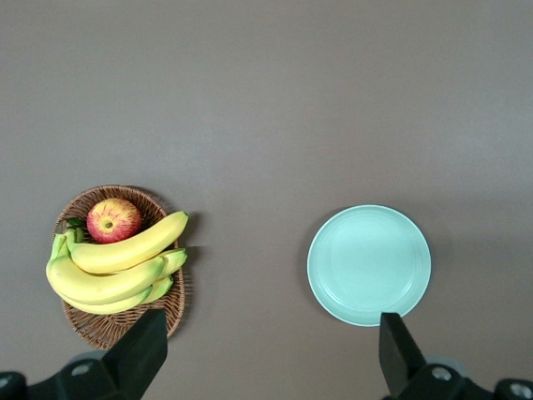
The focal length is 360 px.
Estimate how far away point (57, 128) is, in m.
0.602
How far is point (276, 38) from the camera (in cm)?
59.0
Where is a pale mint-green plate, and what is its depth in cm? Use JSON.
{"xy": [367, 261], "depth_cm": 60.4}
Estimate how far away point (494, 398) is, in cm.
9.9
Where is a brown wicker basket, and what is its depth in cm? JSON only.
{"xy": [101, 331], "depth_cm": 60.1}
